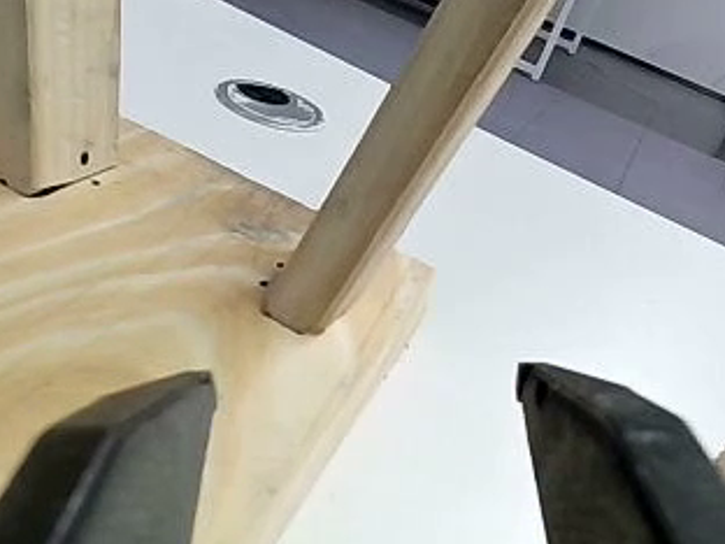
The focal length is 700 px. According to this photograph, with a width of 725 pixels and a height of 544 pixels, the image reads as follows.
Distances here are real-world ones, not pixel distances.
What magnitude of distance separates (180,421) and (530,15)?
0.11m

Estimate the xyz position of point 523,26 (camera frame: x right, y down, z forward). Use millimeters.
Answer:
(35, -53, 154)

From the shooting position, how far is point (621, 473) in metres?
0.07

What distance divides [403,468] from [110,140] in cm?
13.7

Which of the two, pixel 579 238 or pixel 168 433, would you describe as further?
pixel 579 238

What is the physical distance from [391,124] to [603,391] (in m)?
0.10

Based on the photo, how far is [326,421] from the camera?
0.586 feet

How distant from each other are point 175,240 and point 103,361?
0.180 feet

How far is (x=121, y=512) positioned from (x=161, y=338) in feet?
0.37

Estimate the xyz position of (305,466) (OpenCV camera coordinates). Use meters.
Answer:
(-0.014, 0.047, 0.169)

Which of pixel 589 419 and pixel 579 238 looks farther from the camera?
pixel 579 238

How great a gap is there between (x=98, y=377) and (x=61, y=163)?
0.08 meters

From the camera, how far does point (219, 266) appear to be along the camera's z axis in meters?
0.21

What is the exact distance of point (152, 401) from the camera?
0.08m

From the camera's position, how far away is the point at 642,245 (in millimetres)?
371

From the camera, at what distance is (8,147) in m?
0.21

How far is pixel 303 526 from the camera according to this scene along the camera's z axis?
0.583 ft

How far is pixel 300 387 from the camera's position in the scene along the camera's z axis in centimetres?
18.3

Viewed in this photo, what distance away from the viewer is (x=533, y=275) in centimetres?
31.8

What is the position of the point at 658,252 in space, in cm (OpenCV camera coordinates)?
(15.8, -1.0, 36.8)

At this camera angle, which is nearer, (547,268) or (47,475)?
(47,475)
